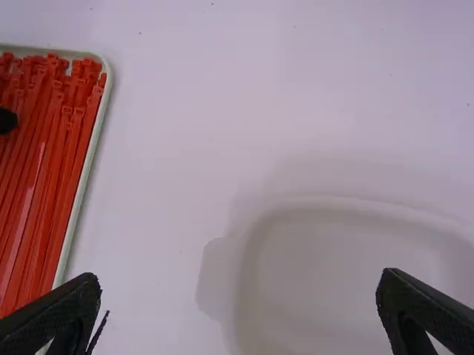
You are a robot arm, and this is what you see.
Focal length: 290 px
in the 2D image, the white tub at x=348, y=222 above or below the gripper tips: Above.
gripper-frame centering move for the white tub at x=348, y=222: 9.4 cm to the right and 6.9 cm down.
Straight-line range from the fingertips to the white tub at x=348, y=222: 18.2 cm.
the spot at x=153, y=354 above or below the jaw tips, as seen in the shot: Below.
